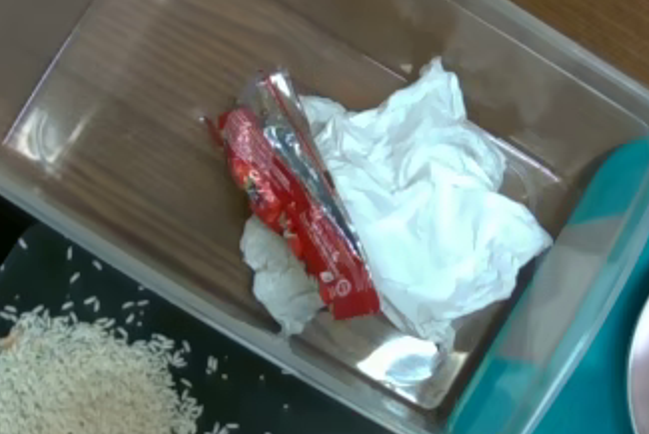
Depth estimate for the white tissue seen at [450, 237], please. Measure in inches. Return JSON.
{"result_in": 13.7}

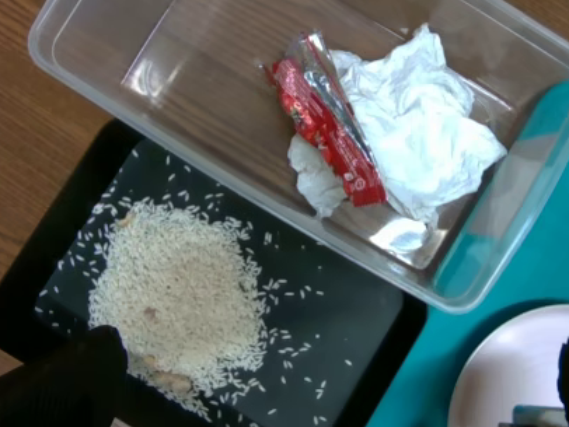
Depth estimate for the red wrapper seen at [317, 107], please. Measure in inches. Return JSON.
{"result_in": 12.8}

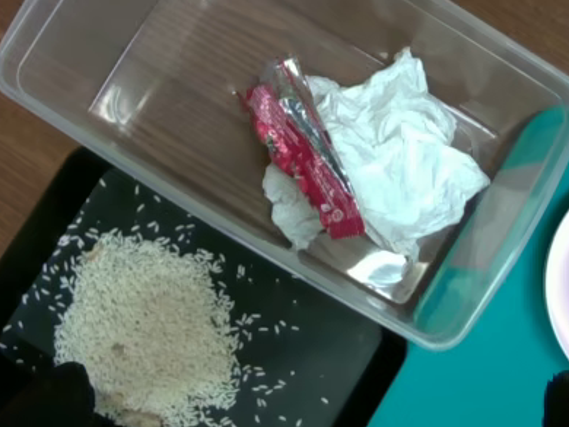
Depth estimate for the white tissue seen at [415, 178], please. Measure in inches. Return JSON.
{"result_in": 13.7}

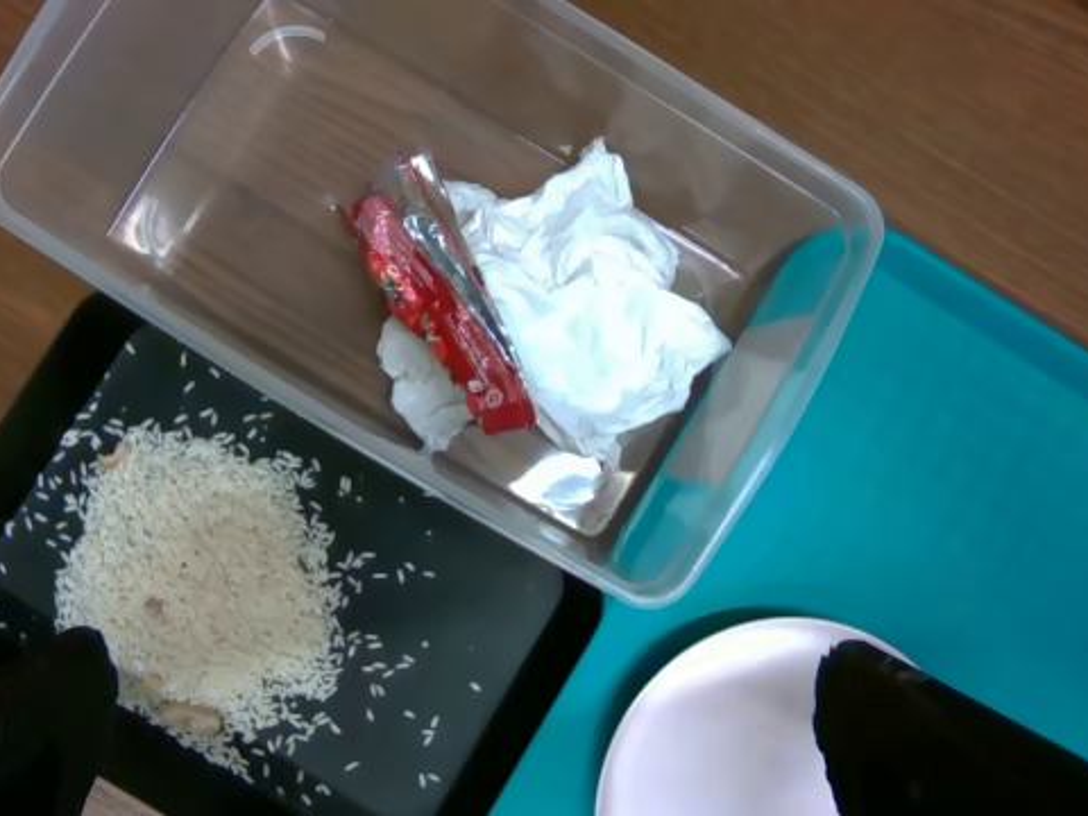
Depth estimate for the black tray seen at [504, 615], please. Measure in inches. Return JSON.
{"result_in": 14.3}

